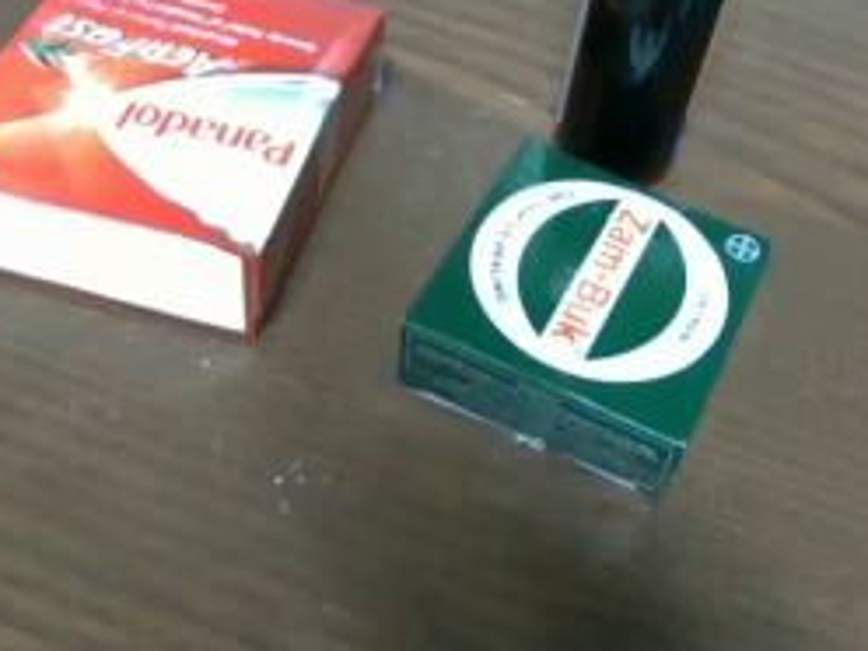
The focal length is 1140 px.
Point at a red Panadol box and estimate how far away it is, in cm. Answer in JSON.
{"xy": [134, 152], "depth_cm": 23.4}
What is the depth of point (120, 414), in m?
0.230
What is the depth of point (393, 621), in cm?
21.6
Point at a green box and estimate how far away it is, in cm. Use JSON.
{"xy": [579, 313], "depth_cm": 23.6}
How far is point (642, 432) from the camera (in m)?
0.226
